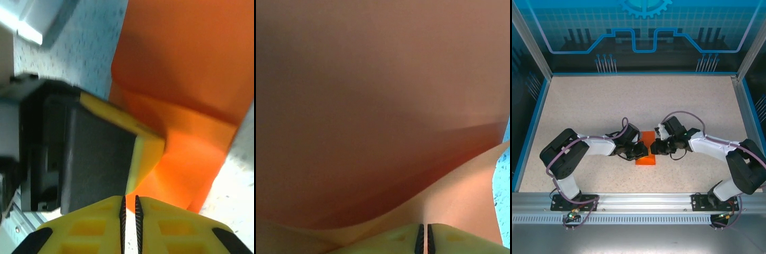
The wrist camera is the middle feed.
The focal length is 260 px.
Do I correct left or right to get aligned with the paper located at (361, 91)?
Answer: Left.
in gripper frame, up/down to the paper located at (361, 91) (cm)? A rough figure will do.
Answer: Up 6 centimeters.
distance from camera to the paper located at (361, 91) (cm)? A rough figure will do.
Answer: 6 centimeters.
